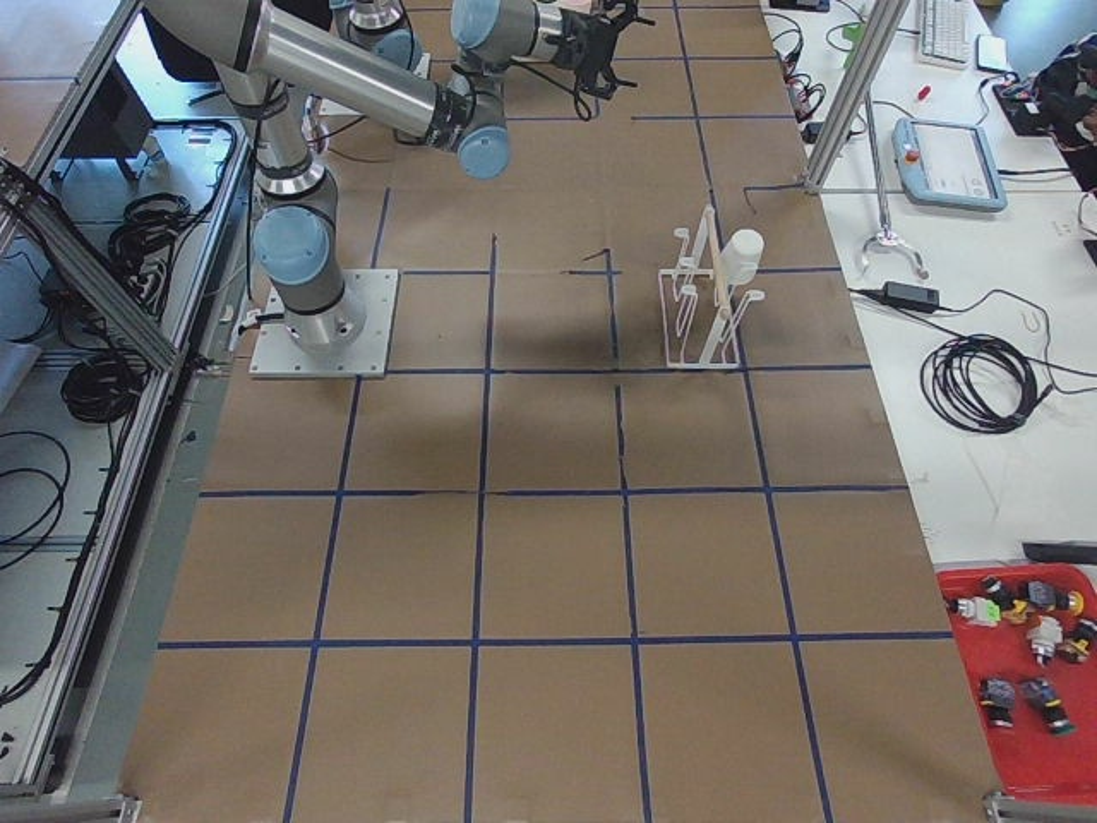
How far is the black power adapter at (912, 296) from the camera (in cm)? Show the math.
Actual size ~ 11.6 cm
Endpoints: (884, 292), (940, 299)
Size in the image = sqrt((940 - 884)**2 + (299 - 292)**2) = 56 px
Focal length ~ 630 px
Distance from the camera = focal length * actual size / size in the image = 630 * 11.6 / 56 = 130.5 cm
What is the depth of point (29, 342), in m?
1.98
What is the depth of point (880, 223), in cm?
143.6
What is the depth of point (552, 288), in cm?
127.3
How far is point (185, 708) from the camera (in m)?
0.90
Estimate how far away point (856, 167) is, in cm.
155.2
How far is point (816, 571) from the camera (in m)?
0.99
